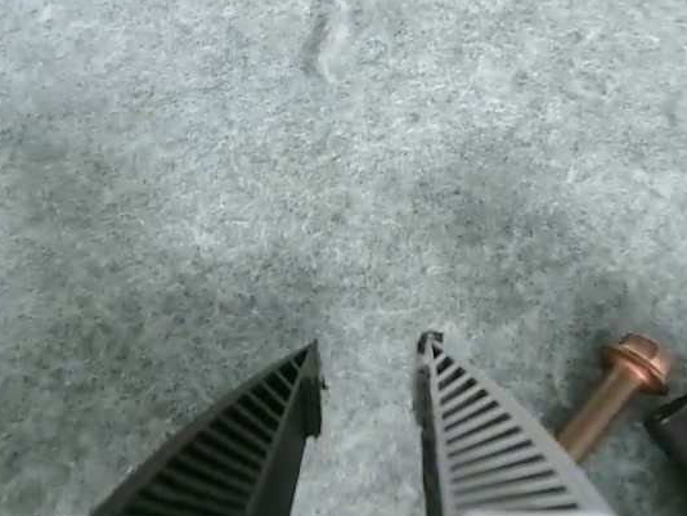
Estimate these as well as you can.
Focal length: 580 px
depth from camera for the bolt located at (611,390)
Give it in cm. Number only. 16.3
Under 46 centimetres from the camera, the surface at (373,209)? Yes
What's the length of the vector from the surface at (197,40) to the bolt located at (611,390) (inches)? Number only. 7.6
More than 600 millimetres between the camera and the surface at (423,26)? No
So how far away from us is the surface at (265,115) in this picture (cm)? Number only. 21.6
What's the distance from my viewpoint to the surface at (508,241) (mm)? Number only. 195
